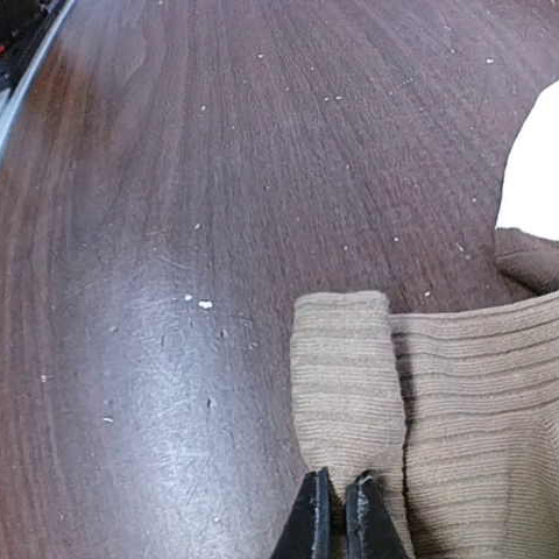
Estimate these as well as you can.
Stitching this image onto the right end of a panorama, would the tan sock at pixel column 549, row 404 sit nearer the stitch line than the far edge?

No

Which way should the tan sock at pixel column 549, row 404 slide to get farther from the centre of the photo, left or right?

Right

